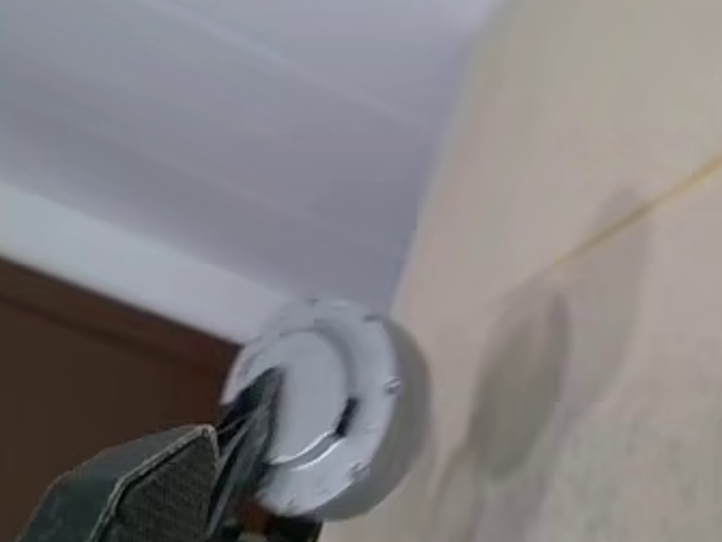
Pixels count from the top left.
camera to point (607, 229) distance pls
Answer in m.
0.399 m

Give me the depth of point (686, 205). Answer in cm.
33.5 cm

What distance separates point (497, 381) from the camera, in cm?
46.5 cm

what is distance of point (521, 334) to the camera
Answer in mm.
458 mm

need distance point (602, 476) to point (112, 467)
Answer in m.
0.268 m

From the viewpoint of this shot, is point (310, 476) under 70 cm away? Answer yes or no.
yes

